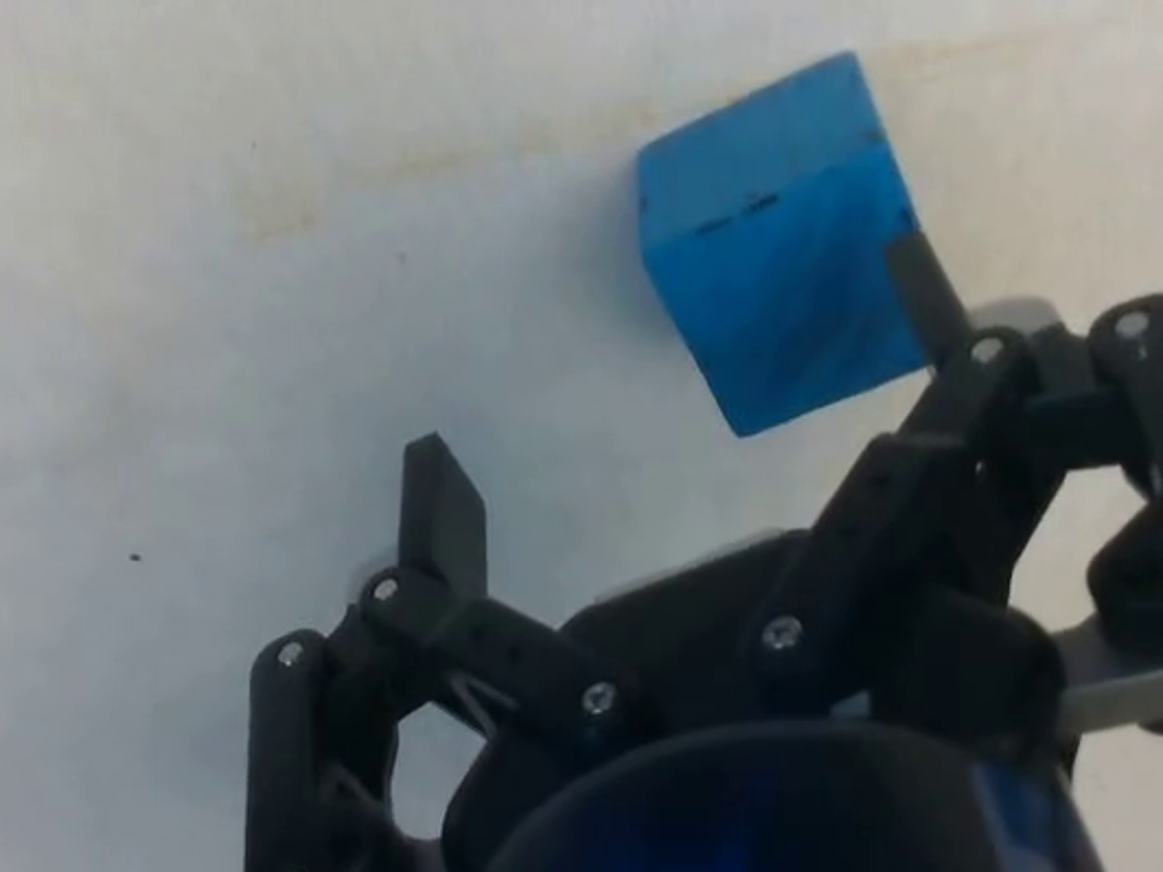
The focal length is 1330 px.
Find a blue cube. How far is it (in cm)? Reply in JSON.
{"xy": [787, 239], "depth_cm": 25.0}
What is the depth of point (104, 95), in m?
0.299
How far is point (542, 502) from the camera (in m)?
0.357
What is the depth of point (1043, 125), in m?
0.286
